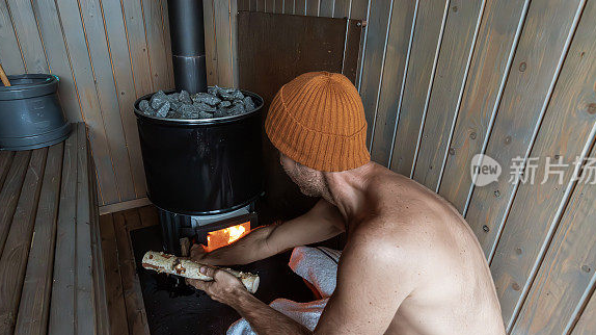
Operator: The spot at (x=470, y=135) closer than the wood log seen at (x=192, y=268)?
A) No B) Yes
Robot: B
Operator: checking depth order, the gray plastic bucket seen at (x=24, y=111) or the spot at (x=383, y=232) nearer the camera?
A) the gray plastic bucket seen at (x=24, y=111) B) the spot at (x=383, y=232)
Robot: B
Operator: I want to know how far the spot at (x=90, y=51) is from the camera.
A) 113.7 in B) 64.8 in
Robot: B
